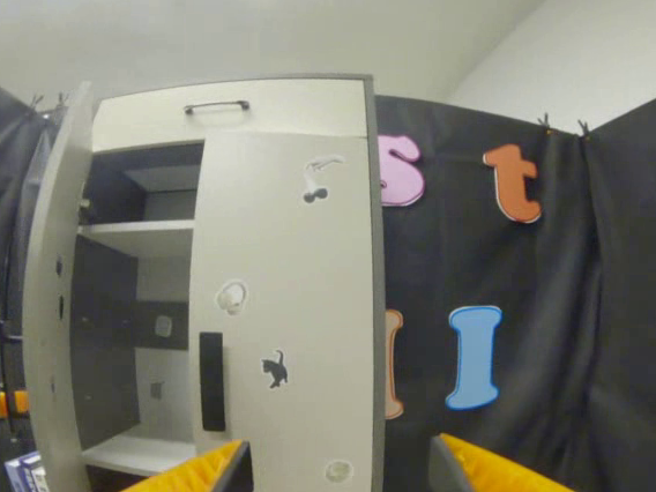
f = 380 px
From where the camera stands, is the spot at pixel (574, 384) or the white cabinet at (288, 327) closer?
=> the white cabinet at (288, 327)
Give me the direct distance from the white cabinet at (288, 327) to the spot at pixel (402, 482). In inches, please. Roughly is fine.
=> about 27 in
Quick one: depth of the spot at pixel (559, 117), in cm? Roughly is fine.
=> about 133 cm
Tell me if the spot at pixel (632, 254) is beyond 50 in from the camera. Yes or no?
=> no
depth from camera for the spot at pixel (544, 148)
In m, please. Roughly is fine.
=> about 1.09 m
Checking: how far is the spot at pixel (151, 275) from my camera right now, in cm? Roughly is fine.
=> about 81 cm
